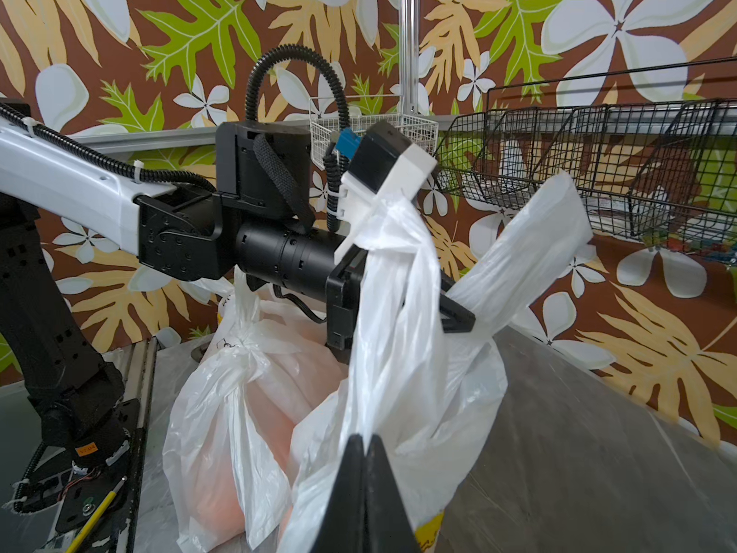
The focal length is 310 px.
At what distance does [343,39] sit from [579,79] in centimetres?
50.0

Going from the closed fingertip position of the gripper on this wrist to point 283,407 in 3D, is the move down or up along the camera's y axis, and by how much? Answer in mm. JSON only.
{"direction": "down", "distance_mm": 103}

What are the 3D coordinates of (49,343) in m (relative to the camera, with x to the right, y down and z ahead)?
(-0.379, 0.074, 0.359)

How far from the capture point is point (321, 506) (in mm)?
97

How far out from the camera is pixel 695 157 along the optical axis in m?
0.398

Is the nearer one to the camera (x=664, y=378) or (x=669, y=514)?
(x=669, y=514)

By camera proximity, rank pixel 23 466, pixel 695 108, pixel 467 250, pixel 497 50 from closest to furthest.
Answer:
pixel 695 108, pixel 23 466, pixel 497 50, pixel 467 250

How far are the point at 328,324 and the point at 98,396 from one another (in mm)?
412

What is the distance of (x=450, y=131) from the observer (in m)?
0.730

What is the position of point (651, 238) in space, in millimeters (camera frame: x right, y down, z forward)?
(313, -39, 350)

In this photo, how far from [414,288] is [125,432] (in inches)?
23.02

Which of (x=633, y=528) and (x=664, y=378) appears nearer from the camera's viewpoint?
(x=633, y=528)

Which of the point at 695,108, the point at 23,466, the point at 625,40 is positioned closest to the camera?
the point at 695,108

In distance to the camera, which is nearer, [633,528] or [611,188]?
[633,528]

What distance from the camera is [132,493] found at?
41.9 cm

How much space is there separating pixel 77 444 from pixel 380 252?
0.545m

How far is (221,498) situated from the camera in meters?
0.338

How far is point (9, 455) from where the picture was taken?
1.550ft

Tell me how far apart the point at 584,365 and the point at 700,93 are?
0.425 m

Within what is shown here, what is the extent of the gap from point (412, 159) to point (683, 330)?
0.530 m

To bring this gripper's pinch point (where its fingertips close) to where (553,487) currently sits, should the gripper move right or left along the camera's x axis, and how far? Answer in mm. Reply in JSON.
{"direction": "right", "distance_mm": 237}

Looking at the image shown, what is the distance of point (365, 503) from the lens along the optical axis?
6.8cm

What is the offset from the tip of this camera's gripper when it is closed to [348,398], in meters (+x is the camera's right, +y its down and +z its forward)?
(-0.005, -0.013, 0.006)

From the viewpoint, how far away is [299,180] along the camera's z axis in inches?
9.61

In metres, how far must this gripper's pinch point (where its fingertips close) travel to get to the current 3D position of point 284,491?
0.233

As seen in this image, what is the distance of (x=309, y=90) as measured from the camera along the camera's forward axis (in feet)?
2.323

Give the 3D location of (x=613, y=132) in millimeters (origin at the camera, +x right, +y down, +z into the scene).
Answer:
(342, -187, 441)
